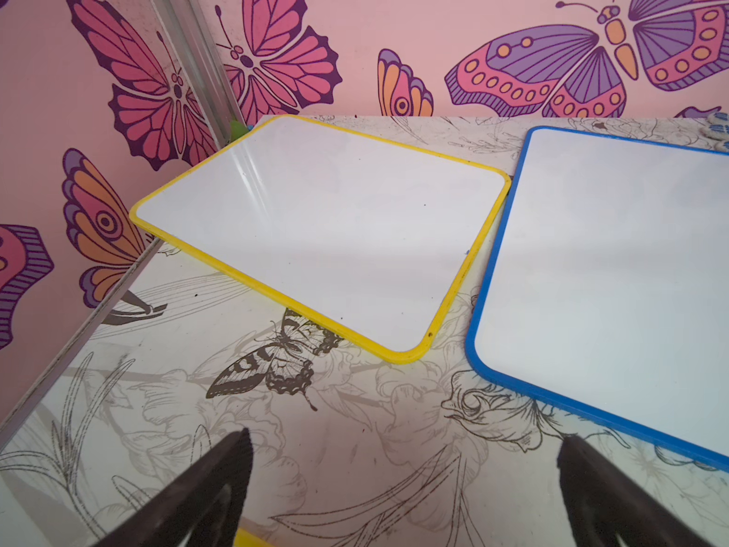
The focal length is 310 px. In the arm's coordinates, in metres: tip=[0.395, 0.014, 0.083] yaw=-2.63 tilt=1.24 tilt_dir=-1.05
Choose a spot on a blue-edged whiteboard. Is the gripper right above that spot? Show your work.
Blue-edged whiteboard: at (658, 313)
Going straight down, the gripper lands at: (410, 502)
Offset right in the picture ≈ 0.163 m
Offset up in the picture ≈ 0.094 m
Picture right, in the arm's axes = (cos(yaw), sin(yaw)) = (cos(-2.63), sin(-2.63)) = (-0.872, -0.490)
Picture up, in the arm's axes = (-sin(yaw), cos(yaw)) = (0.490, -0.872)
Move = offset right × picture right + offset up × picture up = 0.163 × (-0.872, -0.490) + 0.094 × (0.490, -0.872) = (-0.096, -0.162) m
Target = tip + move = (0.395, 0.014) + (-0.096, -0.162) = (0.299, -0.148) m
Distance to move = √((-0.096)² + (-0.162)²) = 0.188 m
Lined up (within 0.02 m)? 0.188 ≥ 0.02, so no
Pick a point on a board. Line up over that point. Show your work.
Board: at (344, 220)
Going straight down, the gripper lands at: (410, 502)
Offset right in the picture ≈ -0.055 m
Offset up in the picture ≈ 0.187 m
Picture right, in the arm's axes = (cos(yaw), sin(yaw)) = (cos(-2.63), sin(-2.63)) = (-0.872, -0.490)
Picture up, in the arm's axes = (-sin(yaw), cos(yaw)) = (0.490, -0.872)
Move = offset right × picture right + offset up × picture up = -0.055 × (-0.872, -0.490) + 0.187 × (0.490, -0.872) = (0.140, -0.136) m
Target = tip + move = (0.395, 0.014) + (0.140, -0.136) = (0.535, -0.122) m
Distance to move = √(0.140² + (-0.136)²) = 0.195 m
Lined up to begin with (within 0.02 m)? 0.195 ≥ 0.02, so no
